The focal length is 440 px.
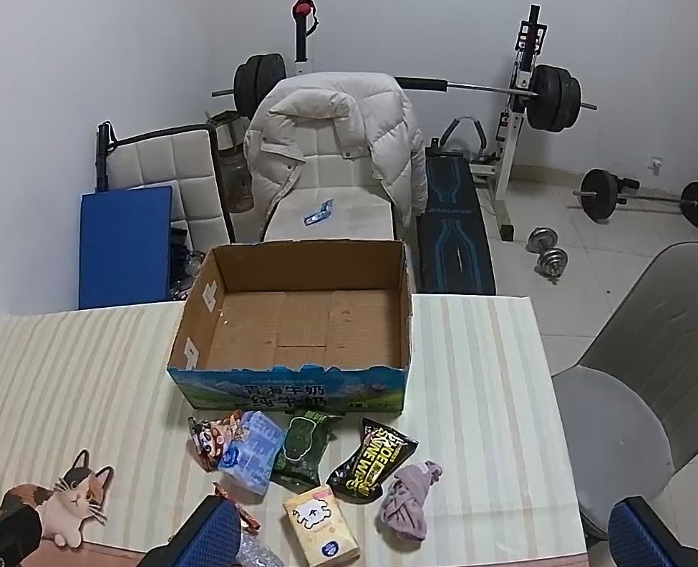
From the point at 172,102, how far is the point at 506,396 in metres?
1.63

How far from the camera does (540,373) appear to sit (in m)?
0.64

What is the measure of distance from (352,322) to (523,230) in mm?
1560

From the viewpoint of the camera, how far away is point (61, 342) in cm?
75.8

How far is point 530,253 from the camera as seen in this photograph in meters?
1.89

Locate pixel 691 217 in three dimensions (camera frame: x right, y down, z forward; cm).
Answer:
(205.2, -52.6, 212.2)

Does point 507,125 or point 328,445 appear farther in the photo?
point 507,125

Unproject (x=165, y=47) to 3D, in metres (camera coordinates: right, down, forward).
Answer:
(-0.724, -0.921, 1.415)

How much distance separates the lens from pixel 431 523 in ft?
1.60

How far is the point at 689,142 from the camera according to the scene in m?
1.94

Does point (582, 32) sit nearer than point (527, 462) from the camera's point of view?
No

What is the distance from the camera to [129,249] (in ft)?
3.75

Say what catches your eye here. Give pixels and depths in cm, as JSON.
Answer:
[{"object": "grey chair", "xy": [663, 374], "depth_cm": 80.8}, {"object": "yellow tissue pack", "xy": [321, 527], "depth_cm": 45.7}, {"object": "black wipes pack", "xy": [373, 459], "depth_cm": 53.4}, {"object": "green pack", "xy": [303, 449], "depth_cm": 53.3}, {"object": "blue tissue pack", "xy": [253, 452], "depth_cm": 52.4}, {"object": "mauve cloth", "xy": [406, 506], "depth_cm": 46.9}]

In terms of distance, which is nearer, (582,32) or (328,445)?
(328,445)

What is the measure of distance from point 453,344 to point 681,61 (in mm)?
2203

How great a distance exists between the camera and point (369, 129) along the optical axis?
139.5 cm

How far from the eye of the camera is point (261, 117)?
1394 mm

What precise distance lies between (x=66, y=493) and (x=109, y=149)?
992mm
